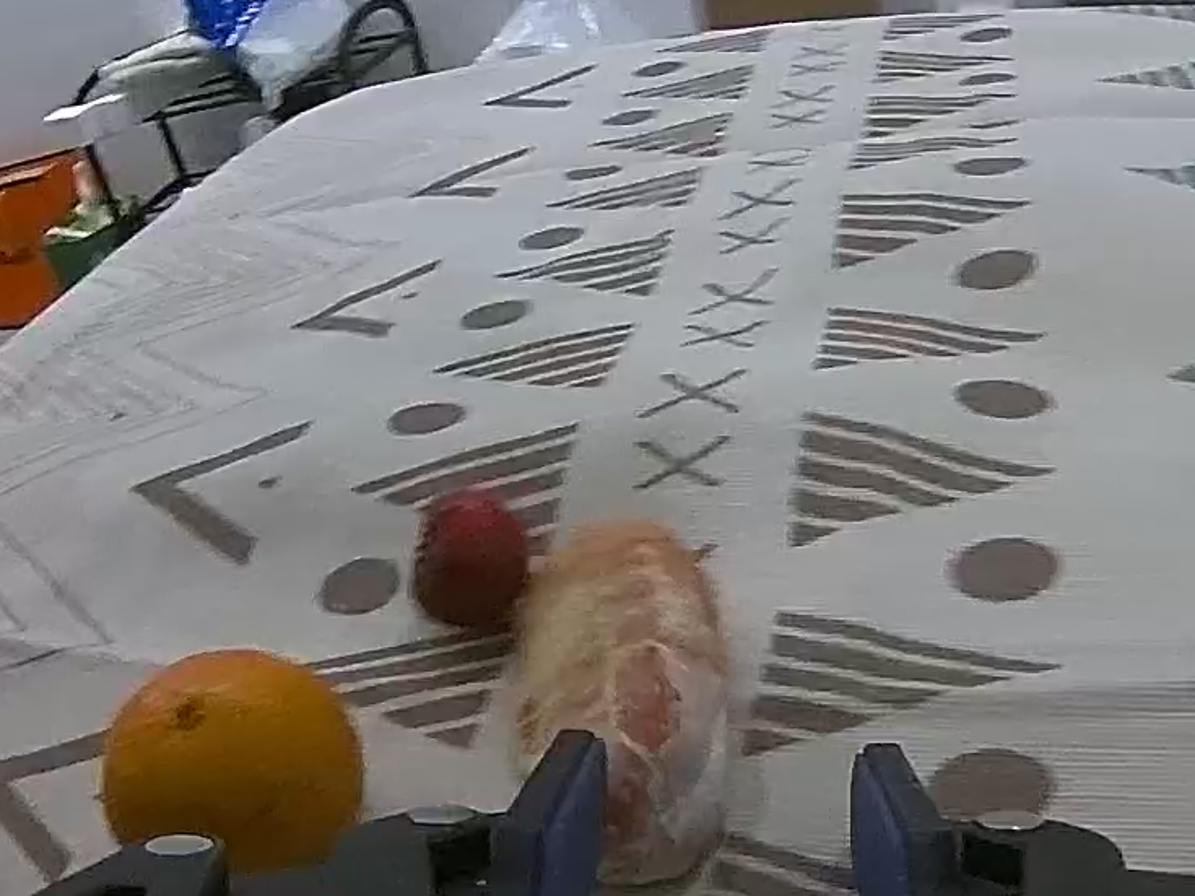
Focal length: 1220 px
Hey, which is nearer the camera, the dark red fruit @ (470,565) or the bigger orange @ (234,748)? The bigger orange.
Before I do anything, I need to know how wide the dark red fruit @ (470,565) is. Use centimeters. Roughly 2.0 centimeters.
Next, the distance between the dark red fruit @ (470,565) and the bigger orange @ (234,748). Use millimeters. Roughly 58 millimeters.
